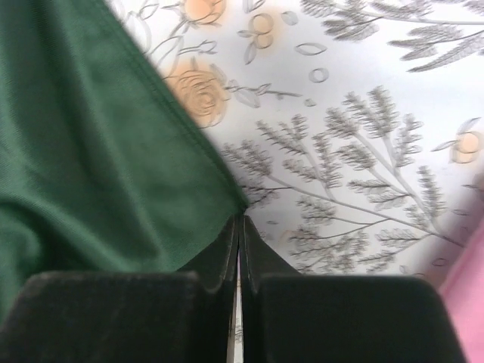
Please report the left/right offset of the pink cloth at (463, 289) from the gripper. Answer in inches.
3.6 in right
